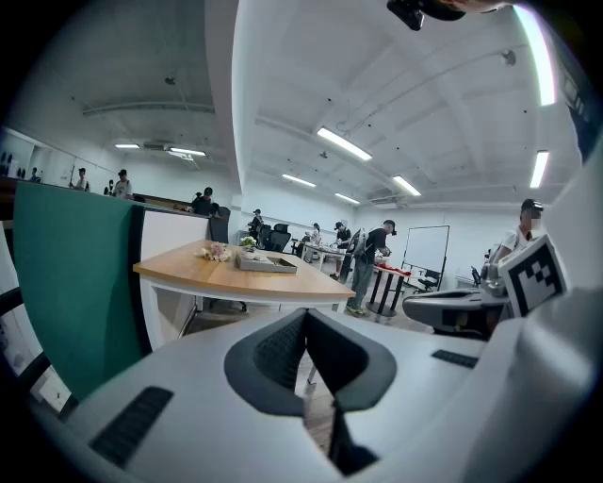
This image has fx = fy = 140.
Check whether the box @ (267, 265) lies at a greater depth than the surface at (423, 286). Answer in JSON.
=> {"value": false}
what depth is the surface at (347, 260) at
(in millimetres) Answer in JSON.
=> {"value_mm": 2061}
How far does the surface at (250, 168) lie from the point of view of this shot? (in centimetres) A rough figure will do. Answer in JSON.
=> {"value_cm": 499}
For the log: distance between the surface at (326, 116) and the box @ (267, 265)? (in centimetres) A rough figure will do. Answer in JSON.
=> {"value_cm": 327}
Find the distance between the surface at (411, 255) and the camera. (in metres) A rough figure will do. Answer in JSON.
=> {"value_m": 2.94}
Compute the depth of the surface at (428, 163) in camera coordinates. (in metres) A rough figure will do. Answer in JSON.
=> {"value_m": 2.90}
